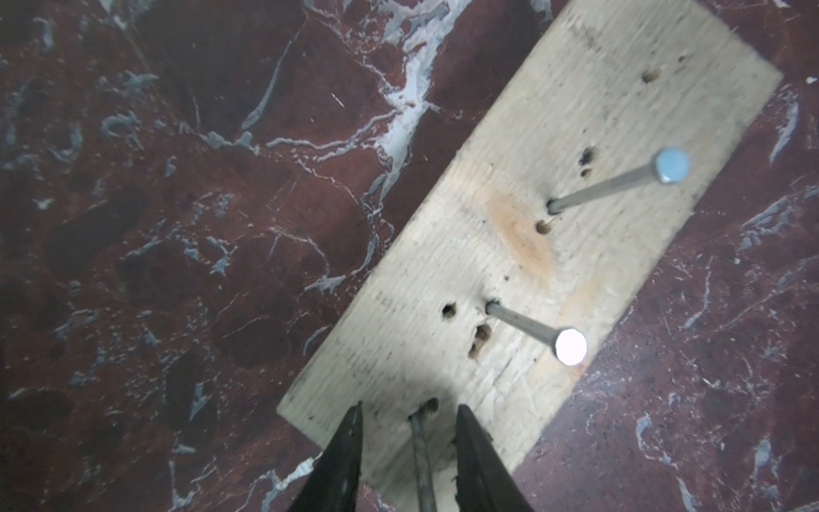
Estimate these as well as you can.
the end nail at column 421, row 447 lateral position vs fingertips (cm; use signs: + is left):
-0.4
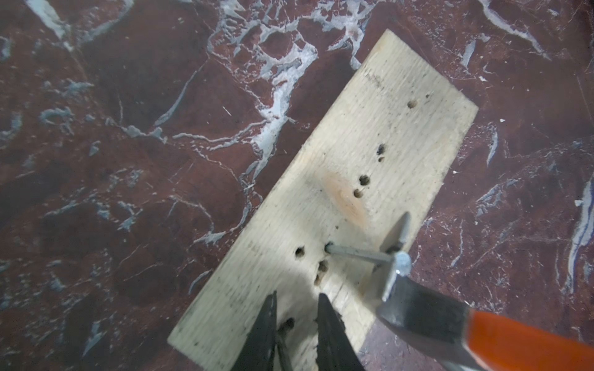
the wooden board at column 369, row 135 lateral position vs fingertips (cm; positive means left):
-4.2
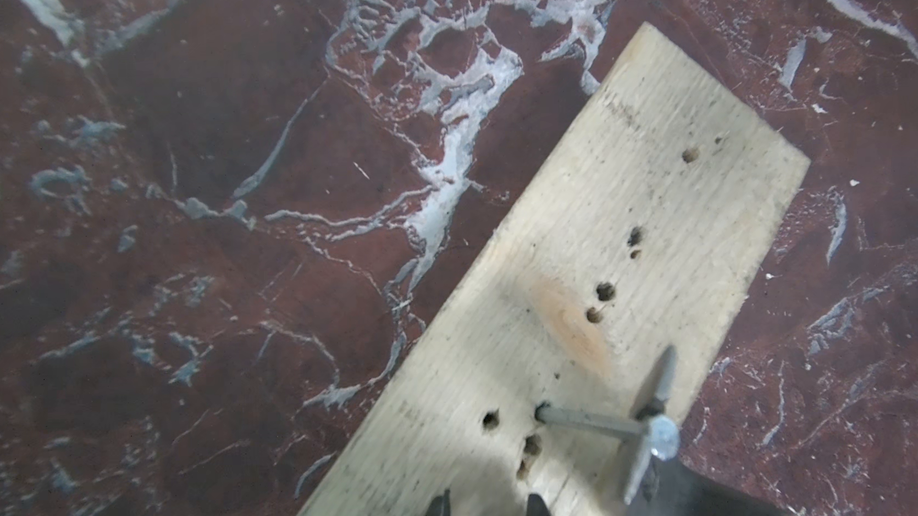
the wooden board at column 617, row 246 lateral position vs fingertips (cm; positive means left):
-4.2
